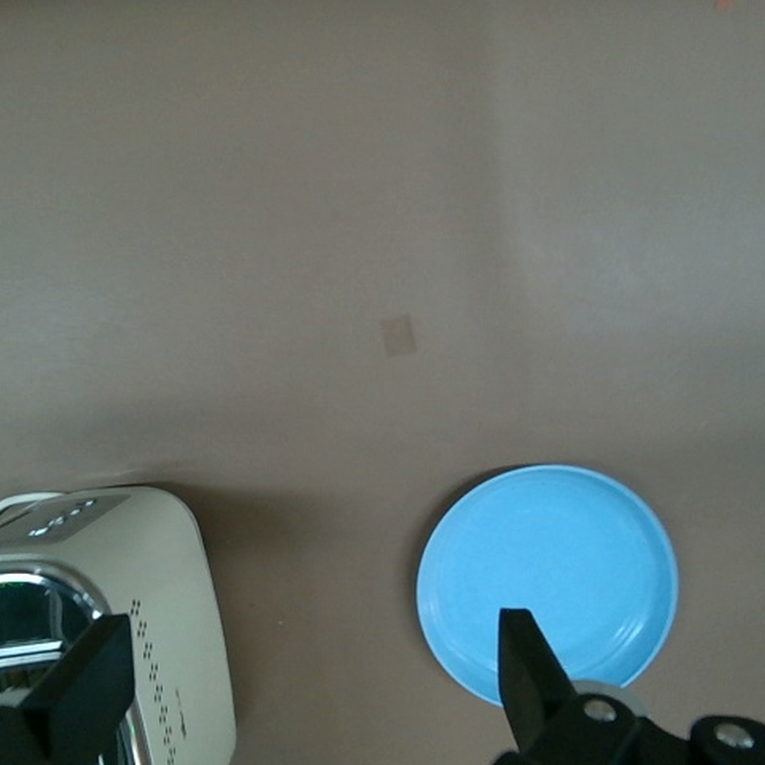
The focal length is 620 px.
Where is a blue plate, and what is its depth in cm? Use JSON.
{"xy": [553, 541], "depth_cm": 48.3}
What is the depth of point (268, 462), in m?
0.49
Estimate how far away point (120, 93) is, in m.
0.46
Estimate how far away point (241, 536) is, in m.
0.49
